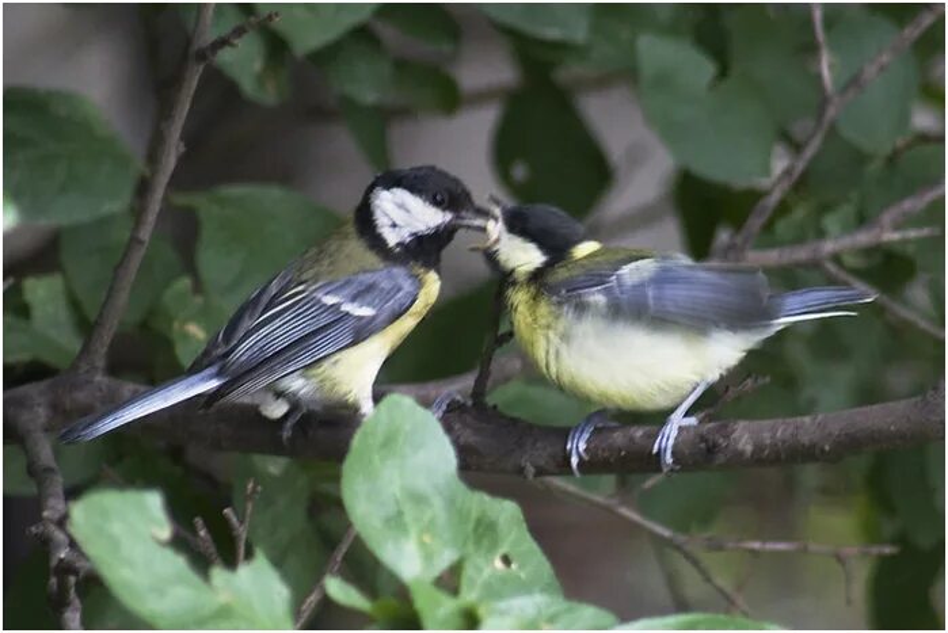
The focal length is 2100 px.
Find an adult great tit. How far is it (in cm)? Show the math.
Location: (324, 312)
Edges: (64, 438), (471, 198)
Size in pixels = sqrt((471 - 64)^2 + (438 - 198)^2) = 472 px
Real size ≈ 13.2 cm
Depth = focal length * real size / size in pixels = 2100 * 13.2 / 472 = 58.7 cm
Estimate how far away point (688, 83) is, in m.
0.62
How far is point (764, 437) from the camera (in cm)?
47.0
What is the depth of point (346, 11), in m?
0.59
